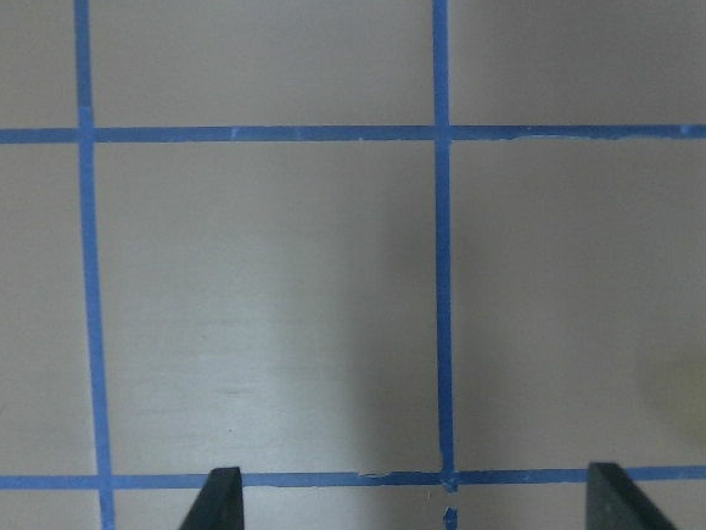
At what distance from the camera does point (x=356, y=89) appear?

38.6 cm

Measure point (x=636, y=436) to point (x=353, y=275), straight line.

22.9 cm

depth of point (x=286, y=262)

39.1 cm

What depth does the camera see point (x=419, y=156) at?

38.7 cm

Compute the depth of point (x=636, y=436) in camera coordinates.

39.1 cm

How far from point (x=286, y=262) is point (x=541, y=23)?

23.7 cm

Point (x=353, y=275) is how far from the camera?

39.0 cm

